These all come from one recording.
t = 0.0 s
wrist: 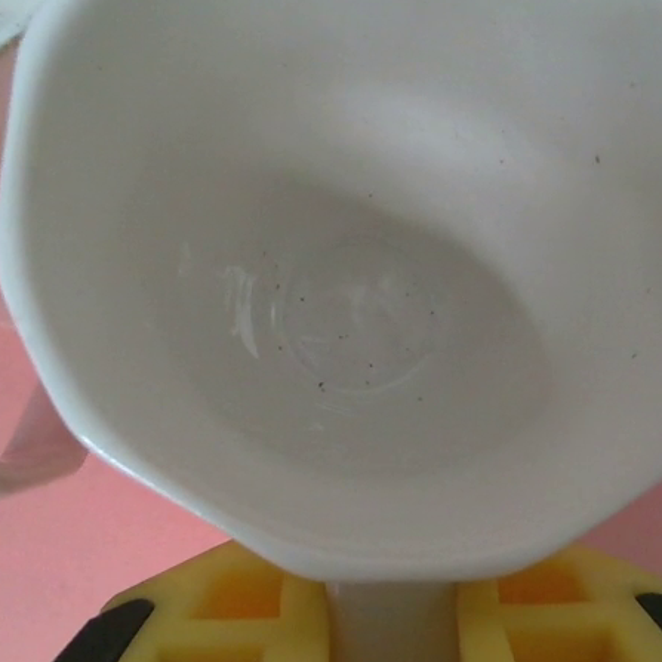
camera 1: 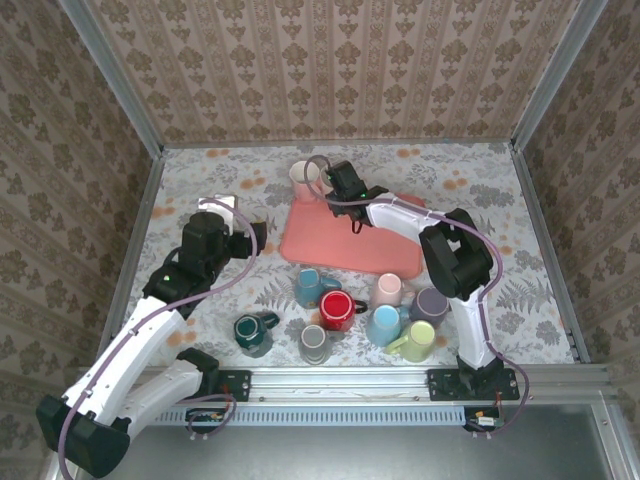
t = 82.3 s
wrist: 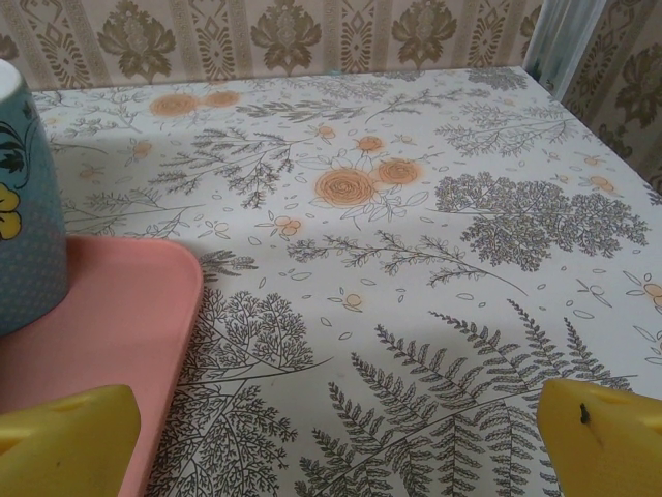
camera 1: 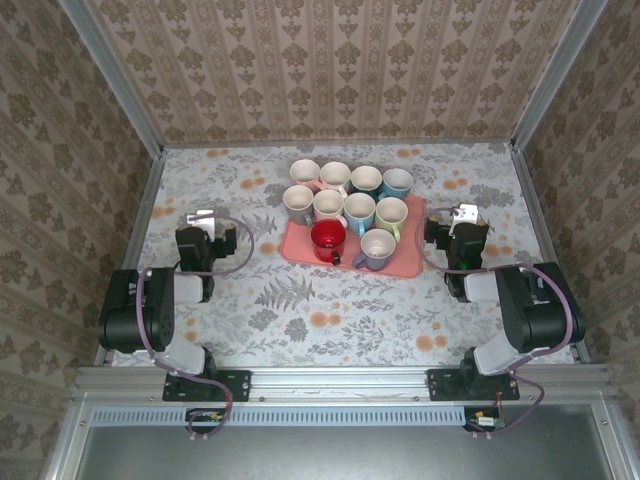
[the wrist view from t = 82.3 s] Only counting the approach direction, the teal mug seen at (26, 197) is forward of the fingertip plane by 0.078m.
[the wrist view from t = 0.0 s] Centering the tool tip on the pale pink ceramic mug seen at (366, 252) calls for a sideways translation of 0.005m left.
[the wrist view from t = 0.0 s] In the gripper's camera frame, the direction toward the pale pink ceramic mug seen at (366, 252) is up.
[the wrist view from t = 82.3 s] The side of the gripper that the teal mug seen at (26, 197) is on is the left.
